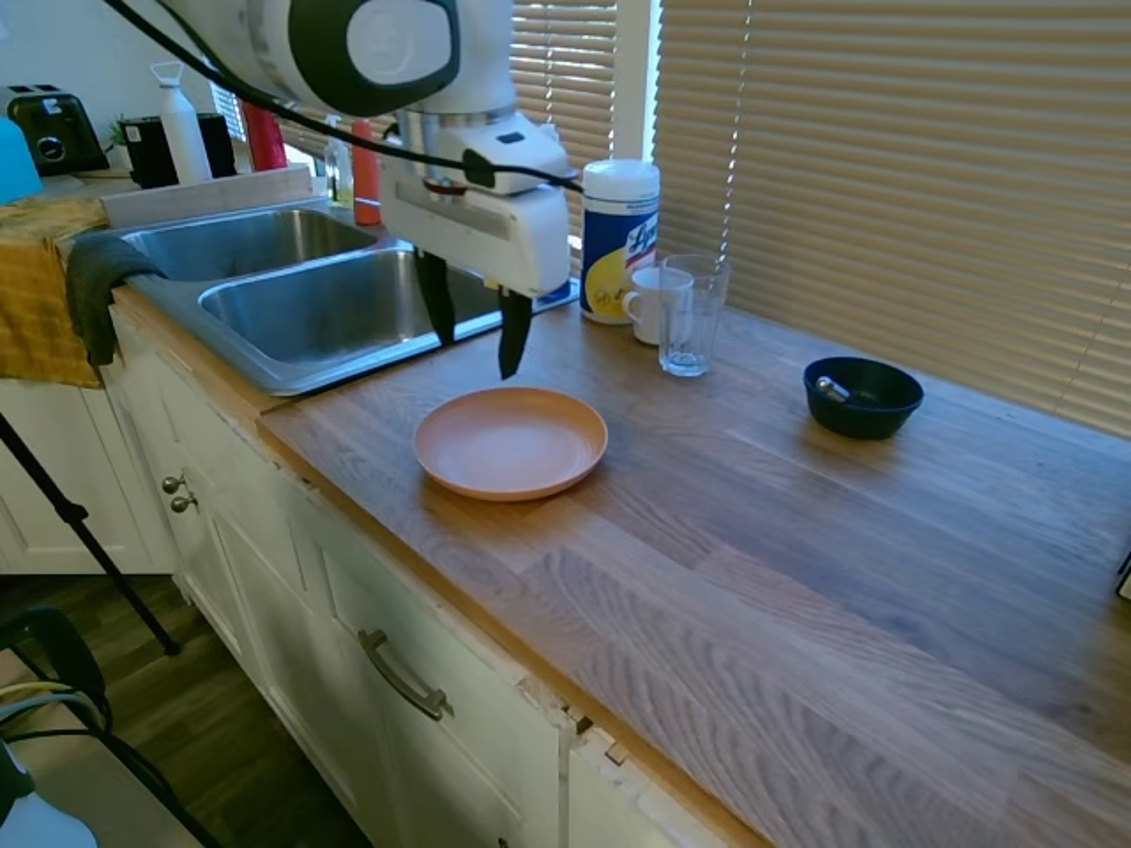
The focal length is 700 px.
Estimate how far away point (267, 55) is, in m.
0.41
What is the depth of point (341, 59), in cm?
38.9
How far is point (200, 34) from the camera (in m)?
0.45
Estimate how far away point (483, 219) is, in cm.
52.6
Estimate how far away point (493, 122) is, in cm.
48.8
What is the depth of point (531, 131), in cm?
50.4
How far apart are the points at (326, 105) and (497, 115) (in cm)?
12.0
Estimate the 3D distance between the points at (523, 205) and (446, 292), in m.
0.17
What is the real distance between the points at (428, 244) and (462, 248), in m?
0.05
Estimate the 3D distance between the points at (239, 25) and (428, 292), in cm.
25.3
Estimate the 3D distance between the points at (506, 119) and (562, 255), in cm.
10.2
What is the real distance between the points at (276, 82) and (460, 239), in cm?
16.7
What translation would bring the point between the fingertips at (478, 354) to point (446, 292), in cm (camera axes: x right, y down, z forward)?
-2.8, -5.6, -0.5
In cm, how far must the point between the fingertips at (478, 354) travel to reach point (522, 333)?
6.8
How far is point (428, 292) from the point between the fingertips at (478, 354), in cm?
7.1
